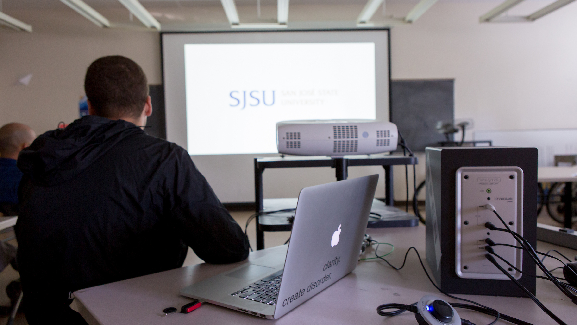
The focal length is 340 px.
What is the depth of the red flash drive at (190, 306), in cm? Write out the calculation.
Edge pixels: (180, 311), (201, 302)
Actual size ≈ 4.5 cm
Size in the image = √((201 − 180)² + (311 − 302)²) = 23 px
Depth = focal length × actual size / size in the image = 340 × 4.5 / 23 = 66.5 cm
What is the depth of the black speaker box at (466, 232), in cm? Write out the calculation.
Edge pixels: (480, 146), (480, 294)
Actual size ≈ 31.0 cm
Size in the image = 294 − 146 = 148 px
Depth = focal length × actual size / size in the image = 340 × 31.0 / 148 = 71.2 cm
